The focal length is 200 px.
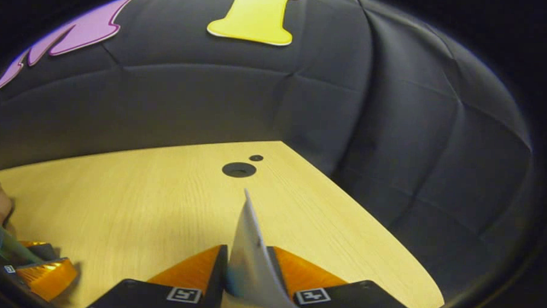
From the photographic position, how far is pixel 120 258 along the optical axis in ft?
0.412

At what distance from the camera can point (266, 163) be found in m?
0.380

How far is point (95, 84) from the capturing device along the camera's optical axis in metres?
0.221

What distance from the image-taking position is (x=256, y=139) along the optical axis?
48.3 cm

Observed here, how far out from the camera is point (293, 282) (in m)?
0.079

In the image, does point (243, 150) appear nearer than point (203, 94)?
No

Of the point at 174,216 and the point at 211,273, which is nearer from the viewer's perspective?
the point at 211,273

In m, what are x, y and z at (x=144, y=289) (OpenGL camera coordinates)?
(-0.055, -0.067, -0.050)

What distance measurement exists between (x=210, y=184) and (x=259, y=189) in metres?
0.078

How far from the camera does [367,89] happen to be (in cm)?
53.0

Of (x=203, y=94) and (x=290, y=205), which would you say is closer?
(x=290, y=205)

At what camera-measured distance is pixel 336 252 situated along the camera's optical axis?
0.188 m

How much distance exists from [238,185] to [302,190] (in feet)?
0.341

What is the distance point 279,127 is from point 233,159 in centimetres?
17.1

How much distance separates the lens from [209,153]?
15.18 inches

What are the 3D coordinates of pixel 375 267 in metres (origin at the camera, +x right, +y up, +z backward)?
(0.126, -0.140, -0.165)

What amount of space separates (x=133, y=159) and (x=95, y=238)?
0.221m
